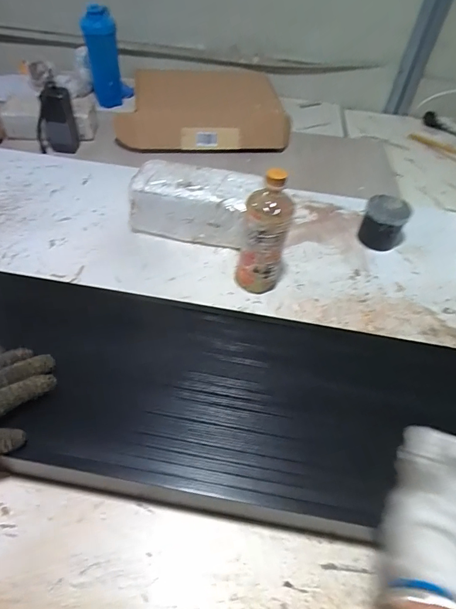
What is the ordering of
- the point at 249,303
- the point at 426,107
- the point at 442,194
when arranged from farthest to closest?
1. the point at 426,107
2. the point at 442,194
3. the point at 249,303

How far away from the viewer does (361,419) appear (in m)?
0.458

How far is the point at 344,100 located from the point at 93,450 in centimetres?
125.7

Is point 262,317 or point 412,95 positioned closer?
point 262,317

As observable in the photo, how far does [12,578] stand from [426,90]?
1461mm

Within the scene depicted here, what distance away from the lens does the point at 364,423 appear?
454mm

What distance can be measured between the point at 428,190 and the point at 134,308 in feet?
2.637

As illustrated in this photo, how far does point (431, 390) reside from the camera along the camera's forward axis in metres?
0.485

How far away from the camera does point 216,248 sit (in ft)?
2.431

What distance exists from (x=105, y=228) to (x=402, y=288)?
572 mm

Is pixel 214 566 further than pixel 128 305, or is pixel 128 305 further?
pixel 128 305

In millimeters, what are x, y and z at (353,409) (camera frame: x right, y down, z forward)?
(150, 125, 468)

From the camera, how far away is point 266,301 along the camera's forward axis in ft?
2.173

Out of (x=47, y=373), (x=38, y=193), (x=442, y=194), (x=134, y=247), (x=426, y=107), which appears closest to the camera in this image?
(x=47, y=373)

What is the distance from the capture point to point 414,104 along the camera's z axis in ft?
3.946

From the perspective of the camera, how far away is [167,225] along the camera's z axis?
72.8 centimetres

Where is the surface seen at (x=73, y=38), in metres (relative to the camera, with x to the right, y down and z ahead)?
(-0.508, -0.874, 1.289)

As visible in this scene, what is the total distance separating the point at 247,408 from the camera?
1.520 feet

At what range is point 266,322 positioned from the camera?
0.556 meters

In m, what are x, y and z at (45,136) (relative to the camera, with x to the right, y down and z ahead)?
(-0.455, -0.418, 0.977)

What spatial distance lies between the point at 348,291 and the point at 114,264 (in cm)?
41.8

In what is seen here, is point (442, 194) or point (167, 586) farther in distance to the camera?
point (442, 194)

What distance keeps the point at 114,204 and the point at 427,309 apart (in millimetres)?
629
